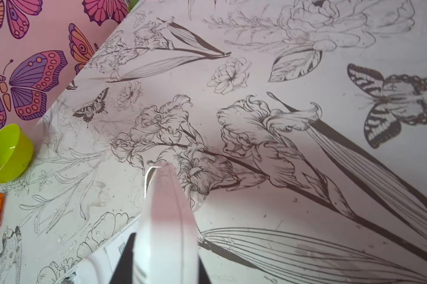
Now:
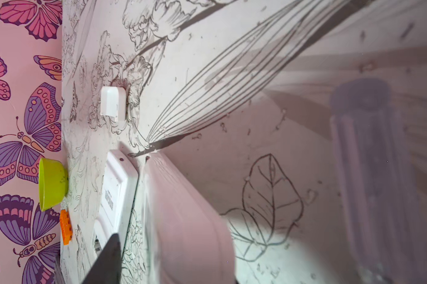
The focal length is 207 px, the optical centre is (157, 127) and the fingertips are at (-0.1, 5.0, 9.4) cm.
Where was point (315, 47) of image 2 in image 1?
out of view
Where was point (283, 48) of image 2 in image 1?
out of view
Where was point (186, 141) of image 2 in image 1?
[255, 273]
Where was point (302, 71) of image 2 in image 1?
out of view
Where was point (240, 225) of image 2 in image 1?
out of view
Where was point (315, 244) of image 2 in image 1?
out of view
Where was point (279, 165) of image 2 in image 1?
out of view
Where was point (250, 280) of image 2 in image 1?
out of view
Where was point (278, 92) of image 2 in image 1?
out of view
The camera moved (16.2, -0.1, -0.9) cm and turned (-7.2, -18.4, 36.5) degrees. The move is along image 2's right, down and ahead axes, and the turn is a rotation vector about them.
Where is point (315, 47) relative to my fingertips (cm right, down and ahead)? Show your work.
In image 1: out of view, so can't triangulate
Depth ≈ 8.8 cm
Right of the camera ≈ 6.7 cm
Down from the camera ≈ -3.2 cm
From the fingertips = (right, down, depth) - fingertips = (6.7, -3.2, 8.8) - (-0.1, 5.0, 9.4) = (6.8, -8.2, -0.6) cm
Between the fingers? no
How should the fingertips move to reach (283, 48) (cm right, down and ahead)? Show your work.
In image 1: out of view, so can't triangulate
Depth ≈ 9.8 cm
Right of the camera ≈ 6.0 cm
Down from the camera ≈ -3.5 cm
From the fingertips = (right, down, depth) - fingertips = (6.0, -3.5, 9.8) - (-0.1, 5.0, 9.4) = (6.1, -8.5, 0.4) cm
Between the fingers? no
